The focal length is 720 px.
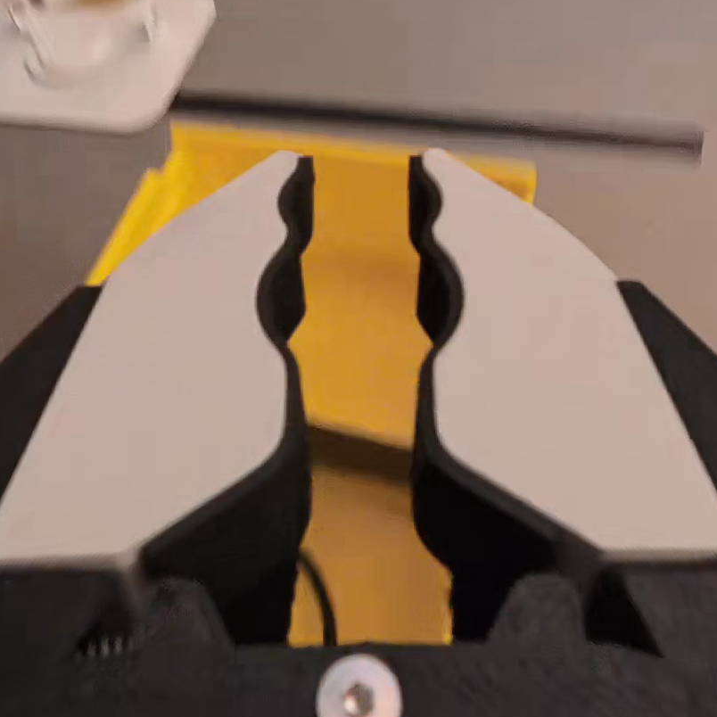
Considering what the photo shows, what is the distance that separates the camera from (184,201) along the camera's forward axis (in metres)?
0.42

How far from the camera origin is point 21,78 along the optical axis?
591 mm

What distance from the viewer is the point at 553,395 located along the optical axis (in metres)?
0.08

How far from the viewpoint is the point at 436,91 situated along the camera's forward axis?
0.52 meters

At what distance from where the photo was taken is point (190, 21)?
1.939ft

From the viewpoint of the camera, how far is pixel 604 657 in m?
0.06

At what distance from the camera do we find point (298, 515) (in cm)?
8.4

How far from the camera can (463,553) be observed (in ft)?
0.26

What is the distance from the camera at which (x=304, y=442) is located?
8.1cm
